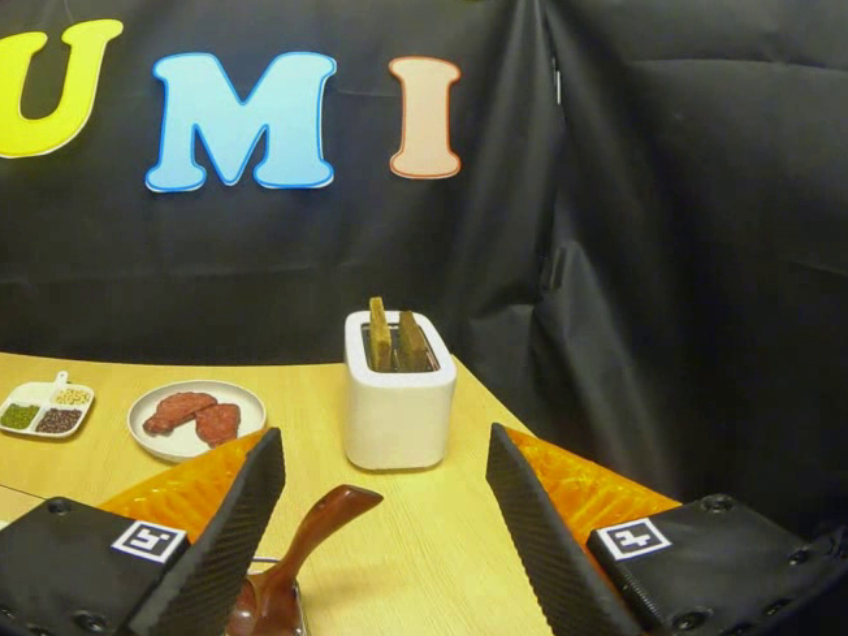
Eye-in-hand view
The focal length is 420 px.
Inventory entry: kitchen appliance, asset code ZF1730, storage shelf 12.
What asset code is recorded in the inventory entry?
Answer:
The recorded asset code is ZF1730.
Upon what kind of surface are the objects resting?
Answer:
A light wooden tabletop
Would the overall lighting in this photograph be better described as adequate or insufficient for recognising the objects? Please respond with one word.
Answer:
Adequate
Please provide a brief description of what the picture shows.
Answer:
A two-fingered gripper faces a light wooden table holding a white toaster with two slices of bread, a plate of meat, a small divided dish and a dark wooden utensil, with colourful letters on a black backdrop behind.
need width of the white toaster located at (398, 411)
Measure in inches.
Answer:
4.4in
